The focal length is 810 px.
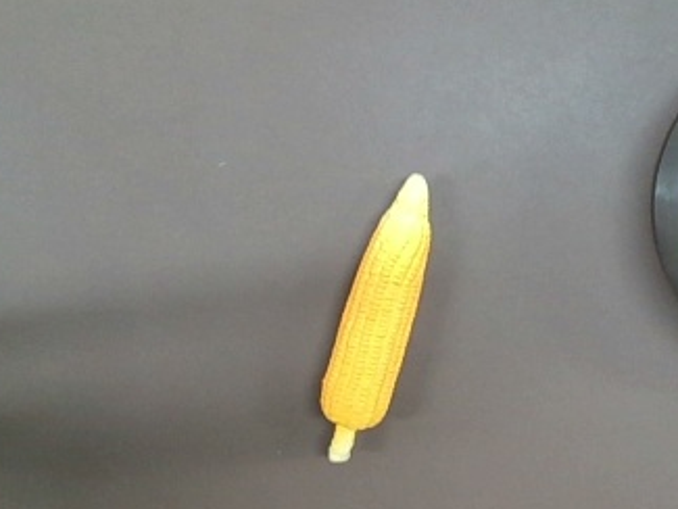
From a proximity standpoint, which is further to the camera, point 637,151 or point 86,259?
point 86,259

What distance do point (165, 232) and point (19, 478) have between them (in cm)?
22.5

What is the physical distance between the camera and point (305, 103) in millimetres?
578

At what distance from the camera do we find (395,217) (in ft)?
1.816

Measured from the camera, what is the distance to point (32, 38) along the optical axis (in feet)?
1.938

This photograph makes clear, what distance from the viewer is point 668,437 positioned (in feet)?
1.893

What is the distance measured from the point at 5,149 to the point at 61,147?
4.1 cm

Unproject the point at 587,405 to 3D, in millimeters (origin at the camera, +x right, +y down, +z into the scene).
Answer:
(184, 112, 581)

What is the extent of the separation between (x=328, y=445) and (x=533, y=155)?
0.260 meters

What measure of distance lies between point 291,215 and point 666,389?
0.995 ft

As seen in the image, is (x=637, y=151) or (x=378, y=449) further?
(x=378, y=449)

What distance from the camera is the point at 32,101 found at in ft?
1.953

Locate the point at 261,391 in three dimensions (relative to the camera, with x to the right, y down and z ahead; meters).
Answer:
(-0.057, 0.102, 0.602)

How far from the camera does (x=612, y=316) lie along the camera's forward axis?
0.572 metres

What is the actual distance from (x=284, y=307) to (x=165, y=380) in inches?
4.17

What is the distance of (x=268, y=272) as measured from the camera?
593mm

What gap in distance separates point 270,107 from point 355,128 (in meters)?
0.061

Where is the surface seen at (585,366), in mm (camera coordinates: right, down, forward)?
(181, 82, 578)

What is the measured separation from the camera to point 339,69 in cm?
57.3

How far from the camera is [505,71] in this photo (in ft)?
1.845
